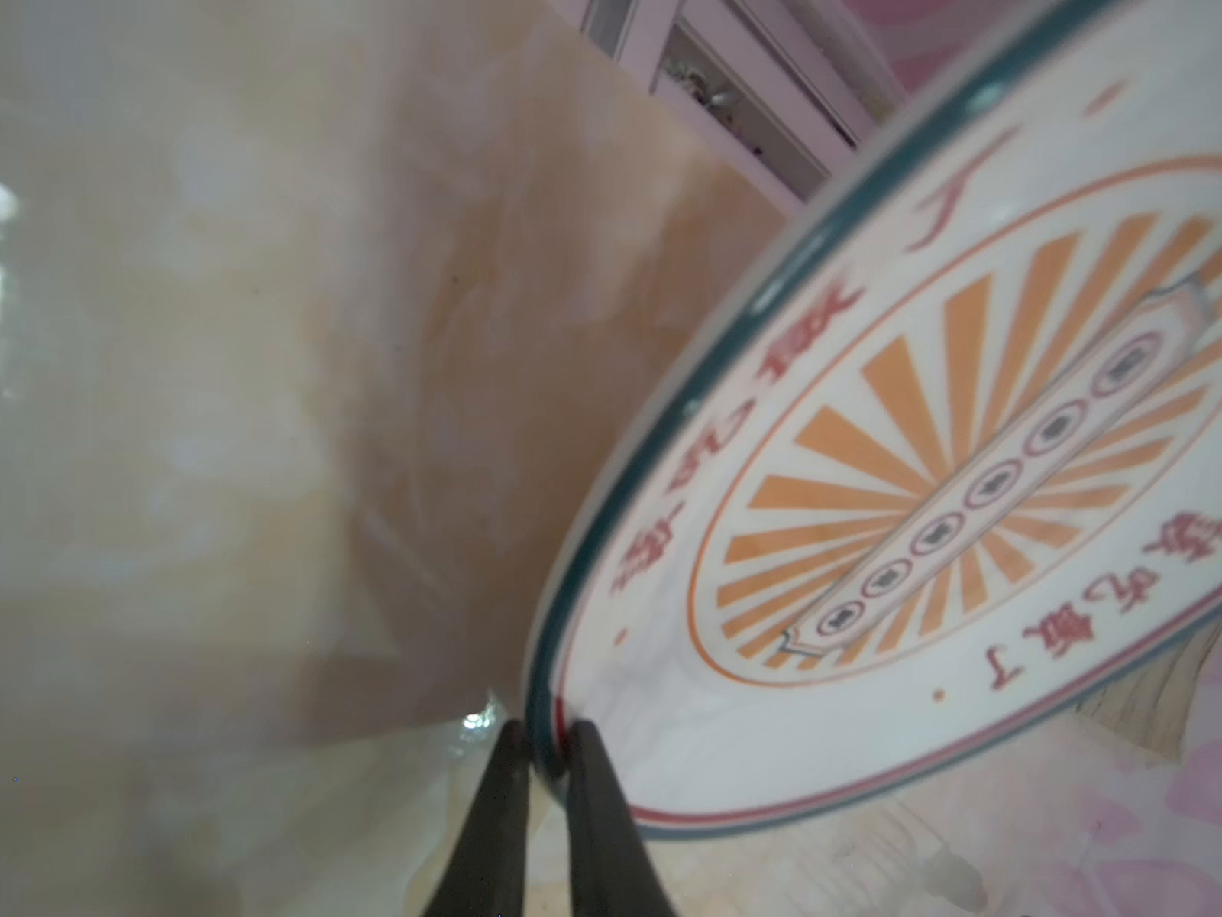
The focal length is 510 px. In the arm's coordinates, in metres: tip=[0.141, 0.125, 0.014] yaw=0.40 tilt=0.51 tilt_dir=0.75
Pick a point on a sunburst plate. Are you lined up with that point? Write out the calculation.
Sunburst plate: pixel (942, 476)
Going straight down, the gripper lands at: (509, 706)
Error right in the picture ≈ 0.082 m
Error up in the picture ≈ 0.042 m
Picture right, in the arm's axes = (cos(yaw), sin(yaw)) = (cos(0.40), sin(0.40)) = (0.921, 0.389)
Picture up, in the arm's axes = (-sin(yaw), cos(yaw)) = (-0.389, 0.921)
Move = error right × picture right + error up × picture up = 0.082 × (0.921, 0.389) + 0.042 × (-0.389, 0.921) = (0.059, 0.071) m
New position = tip + move = (0.141, 0.125) + (0.059, 0.071) = (0.200, 0.196) m
Length of the move = √(0.059² + 0.071²) = 0.092 m
Lined up (within 0.02 m)? 0.092 ≥ 0.02, so no
